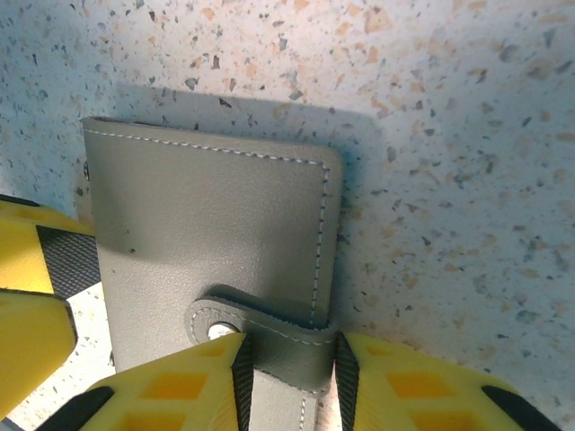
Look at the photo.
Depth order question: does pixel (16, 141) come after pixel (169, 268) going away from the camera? yep
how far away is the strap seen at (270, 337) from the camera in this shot around 8.7 centimeters
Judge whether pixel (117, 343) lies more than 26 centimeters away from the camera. nope
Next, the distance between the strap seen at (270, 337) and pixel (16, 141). around 13.7 centimeters
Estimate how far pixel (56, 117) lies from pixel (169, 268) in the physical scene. around 7.7 centimeters
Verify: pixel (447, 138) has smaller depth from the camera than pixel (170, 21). yep
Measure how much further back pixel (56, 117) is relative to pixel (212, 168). around 4.3 centimeters
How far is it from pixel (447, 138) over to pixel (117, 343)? around 12.2 centimeters
